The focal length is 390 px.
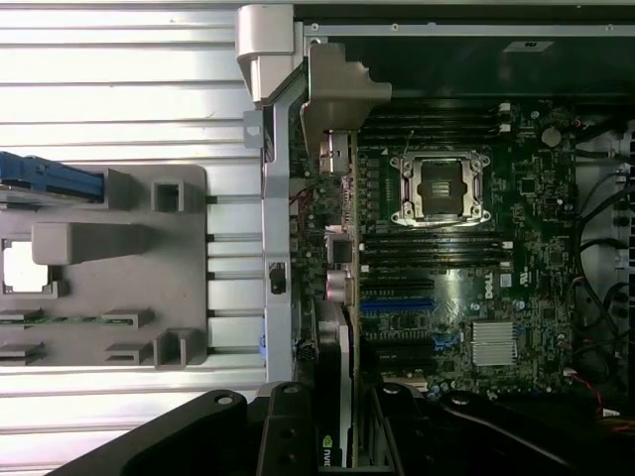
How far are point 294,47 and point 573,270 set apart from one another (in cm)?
35.7

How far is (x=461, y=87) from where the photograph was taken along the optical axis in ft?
1.204

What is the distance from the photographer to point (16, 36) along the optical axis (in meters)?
0.399

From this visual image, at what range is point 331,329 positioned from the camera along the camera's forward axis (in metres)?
0.141

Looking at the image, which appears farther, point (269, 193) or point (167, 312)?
point (167, 312)

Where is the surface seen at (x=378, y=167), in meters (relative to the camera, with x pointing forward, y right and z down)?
(0.390, 0.062, -0.075)

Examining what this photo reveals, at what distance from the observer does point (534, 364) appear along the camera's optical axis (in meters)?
0.404

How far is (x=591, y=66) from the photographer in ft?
1.028

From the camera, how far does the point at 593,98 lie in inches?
15.51

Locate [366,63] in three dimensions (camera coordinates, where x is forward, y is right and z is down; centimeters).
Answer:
(29.3, 3.8, -13.5)

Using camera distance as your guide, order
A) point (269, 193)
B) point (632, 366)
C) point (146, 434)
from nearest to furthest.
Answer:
point (146, 434) → point (269, 193) → point (632, 366)

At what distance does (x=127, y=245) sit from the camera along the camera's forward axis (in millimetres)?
362

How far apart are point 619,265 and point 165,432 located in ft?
1.601

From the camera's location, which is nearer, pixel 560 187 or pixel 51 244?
pixel 51 244

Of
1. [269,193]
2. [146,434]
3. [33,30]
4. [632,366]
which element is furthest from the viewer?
[33,30]

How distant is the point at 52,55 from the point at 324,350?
1.467 feet

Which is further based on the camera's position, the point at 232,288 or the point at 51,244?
the point at 232,288

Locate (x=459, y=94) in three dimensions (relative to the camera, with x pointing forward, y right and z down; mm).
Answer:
(384, 141, -146)

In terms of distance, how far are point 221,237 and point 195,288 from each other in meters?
0.059

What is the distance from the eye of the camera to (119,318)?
1.240 feet

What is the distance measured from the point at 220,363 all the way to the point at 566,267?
37.5 centimetres

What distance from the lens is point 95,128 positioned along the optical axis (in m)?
0.403

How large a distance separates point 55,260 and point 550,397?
1.526 feet
